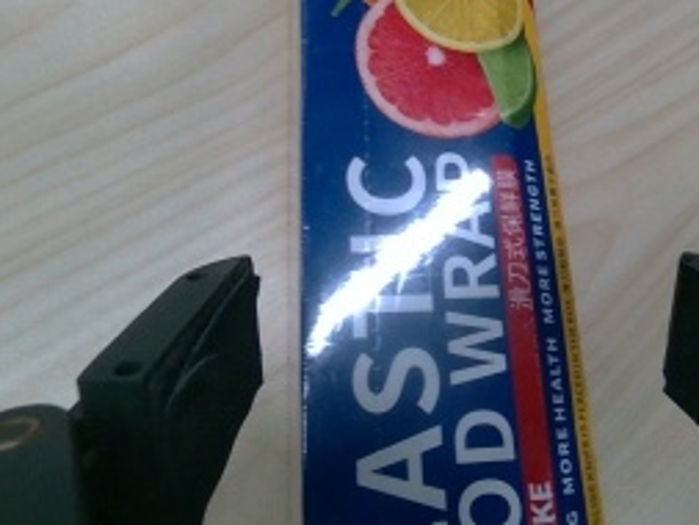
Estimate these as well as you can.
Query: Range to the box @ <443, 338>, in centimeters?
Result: That's 9.6 cm.
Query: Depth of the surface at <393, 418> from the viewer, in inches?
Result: That's 3.6 in.
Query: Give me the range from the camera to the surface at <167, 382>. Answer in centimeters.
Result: 7.1 cm.
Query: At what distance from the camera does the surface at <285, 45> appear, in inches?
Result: Roughly 6.7 in.
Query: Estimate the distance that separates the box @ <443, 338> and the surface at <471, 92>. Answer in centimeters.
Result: Roughly 4.5 cm in a straight line.
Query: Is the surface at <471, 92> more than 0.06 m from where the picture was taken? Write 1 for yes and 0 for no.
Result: 1
